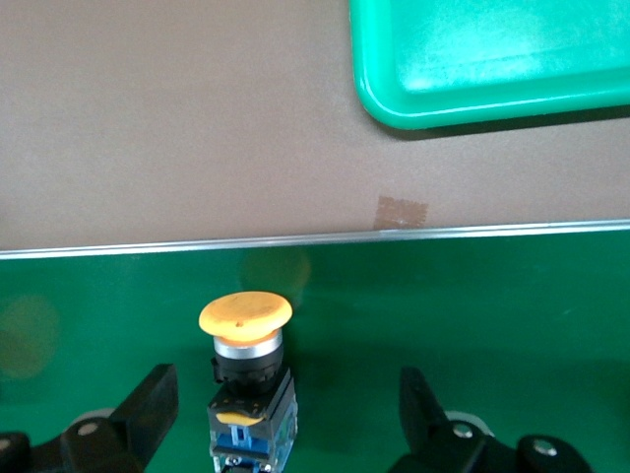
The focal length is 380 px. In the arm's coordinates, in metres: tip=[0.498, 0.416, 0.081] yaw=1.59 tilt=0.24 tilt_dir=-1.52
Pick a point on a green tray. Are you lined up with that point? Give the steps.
Green tray: at (438, 63)
Where the gripper would land: (302, 360)
Error right in the image ≈ 0.063 m
Error up in the image ≈ 0.149 m
Image right, in the arm's axes = (cos(yaw), sin(yaw)) = (cos(1.59), sin(1.59)) = (-0.019, 1.000)
Image up, in the arm's axes = (-sin(yaw), cos(yaw)) = (-1.000, -0.019)
Move = error right × image right + error up × image up = 0.063 × (-0.019, 1.000) + 0.149 × (-1.000, -0.019) = (-0.150, 0.060) m
Target = tip + move = (0.498, 0.416) + (-0.150, 0.060) = (0.348, 0.476) m
Distance to move = √((-0.150)² + 0.060²) = 0.162 m
Lined up (within 0.02 m)? 0.162 ≥ 0.02, so no
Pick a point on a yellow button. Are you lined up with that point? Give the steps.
Yellow button: at (248, 315)
Where the gripper would land: (302, 360)
Error right in the image ≈ -0.017 m
Error up in the image ≈ 0.027 m
Image right, in the arm's axes = (cos(yaw), sin(yaw)) = (cos(1.59), sin(1.59)) = (-0.019, 1.000)
Image up, in the arm's axes = (-sin(yaw), cos(yaw)) = (-1.000, -0.019)
Move = error right × image right + error up × image up = -0.017 × (-0.019, 1.000) + 0.027 × (-1.000, -0.019) = (-0.027, -0.018) m
Target = tip + move = (0.498, 0.416) + (-0.027, -0.018) = (0.471, 0.398) m
Distance to move = √((-0.027)² + (-0.018)²) = 0.032 m
Lined up (within 0.02 m)? 0.032 ≥ 0.02, so no
